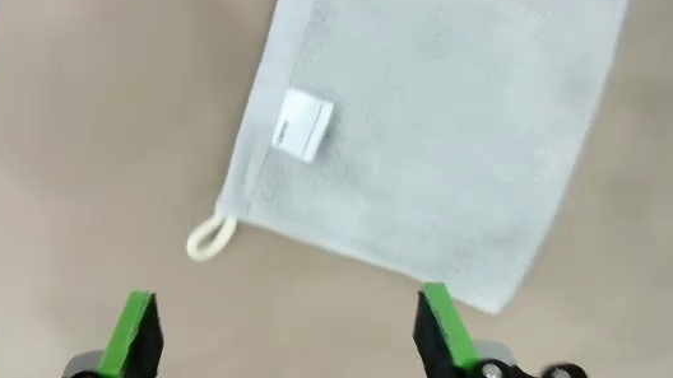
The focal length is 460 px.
Give me the depth of the small square label at (302, 126). Measure in centimeters. A rough figure will do. Tell me briefly.
=> Maybe 24cm.
Quick check: the small square label at (302, 126) wider than 1cm? Yes or no?
=> Yes
